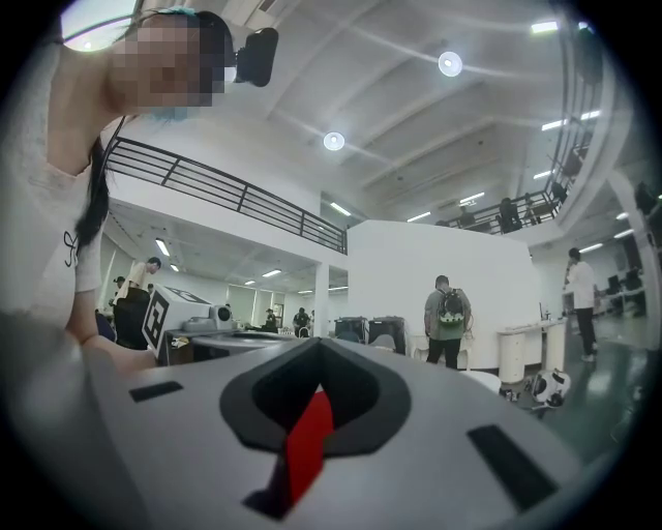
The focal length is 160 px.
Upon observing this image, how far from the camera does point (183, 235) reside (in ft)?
8.704

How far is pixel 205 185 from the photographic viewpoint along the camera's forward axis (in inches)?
90.99

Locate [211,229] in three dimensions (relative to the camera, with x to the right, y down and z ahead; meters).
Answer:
(-1.993, -0.592, 2.271)

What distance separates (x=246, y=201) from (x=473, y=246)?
173.75 inches

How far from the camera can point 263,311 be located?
5.499 meters

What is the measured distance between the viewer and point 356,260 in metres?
4.097

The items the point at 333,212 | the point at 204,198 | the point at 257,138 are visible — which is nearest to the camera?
the point at 204,198

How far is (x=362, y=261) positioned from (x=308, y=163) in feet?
10.804

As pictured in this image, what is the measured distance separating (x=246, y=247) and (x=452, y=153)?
6.664 m

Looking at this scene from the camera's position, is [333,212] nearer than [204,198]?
No

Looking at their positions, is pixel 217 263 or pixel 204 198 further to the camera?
pixel 217 263

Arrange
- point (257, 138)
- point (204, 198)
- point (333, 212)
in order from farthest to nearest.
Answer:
point (333, 212) → point (257, 138) → point (204, 198)

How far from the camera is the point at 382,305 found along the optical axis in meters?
3.226

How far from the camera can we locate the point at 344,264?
14.029 ft

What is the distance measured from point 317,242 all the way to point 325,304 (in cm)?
150.0

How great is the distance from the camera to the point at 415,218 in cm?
606.8

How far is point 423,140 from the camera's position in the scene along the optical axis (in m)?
3.523

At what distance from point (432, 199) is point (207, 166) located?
7.335m

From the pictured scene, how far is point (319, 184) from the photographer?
4.481 m

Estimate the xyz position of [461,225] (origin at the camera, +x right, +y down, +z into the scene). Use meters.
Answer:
(3.837, -1.120, 3.639)

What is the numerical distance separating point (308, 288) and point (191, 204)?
15.154ft

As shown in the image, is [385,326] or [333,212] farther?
[333,212]

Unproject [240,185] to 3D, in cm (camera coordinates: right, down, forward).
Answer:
(-182.4, -162.1, 279.6)
